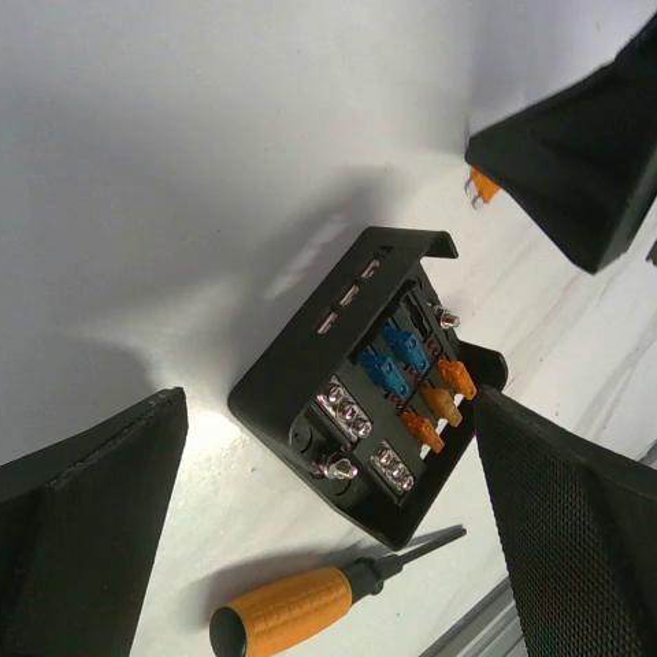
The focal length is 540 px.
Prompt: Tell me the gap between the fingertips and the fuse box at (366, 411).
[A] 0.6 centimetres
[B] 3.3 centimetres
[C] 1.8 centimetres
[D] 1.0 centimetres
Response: [B] 3.3 centimetres

